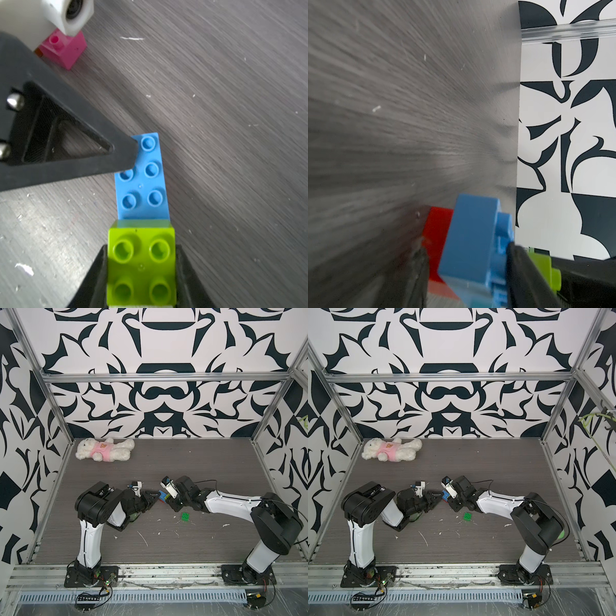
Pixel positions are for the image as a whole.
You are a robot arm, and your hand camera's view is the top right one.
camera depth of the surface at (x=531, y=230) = 70.0 centimeters
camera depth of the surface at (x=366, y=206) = 7.5 centimeters
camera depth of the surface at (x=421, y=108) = 10.3 centimeters
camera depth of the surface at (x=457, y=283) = 8.9 centimeters
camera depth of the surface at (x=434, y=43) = 11.0 centimeters
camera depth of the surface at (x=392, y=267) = 9.3 centimeters
